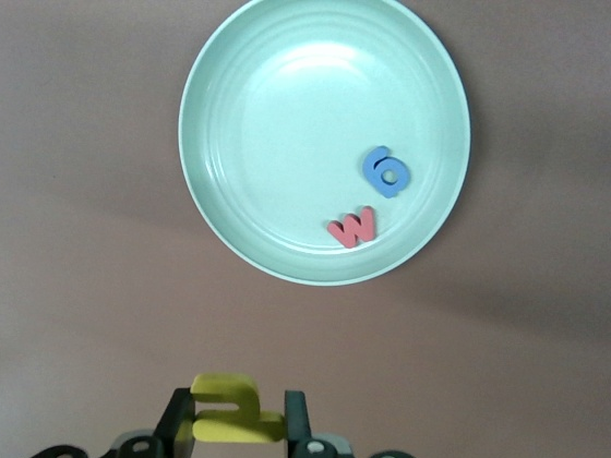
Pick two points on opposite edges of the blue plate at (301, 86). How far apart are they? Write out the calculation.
Real size ≈ 19.6 cm
Edge pixels: (179, 142), (469, 142)
Apparent size = 469 − 179 = 290 px
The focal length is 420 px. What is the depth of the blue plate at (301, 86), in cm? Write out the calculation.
Depth = focal length × real size ÷ apparent size = 420 × 19.6 ÷ 290 = 28.4 cm
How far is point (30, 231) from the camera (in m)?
0.45
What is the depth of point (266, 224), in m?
0.34
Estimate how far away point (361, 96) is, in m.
0.28
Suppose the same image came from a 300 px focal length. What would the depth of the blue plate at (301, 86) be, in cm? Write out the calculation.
Depth = focal length × real size ÷ apparent size = 300 × 19.6 ÷ 290 = 20.3 cm
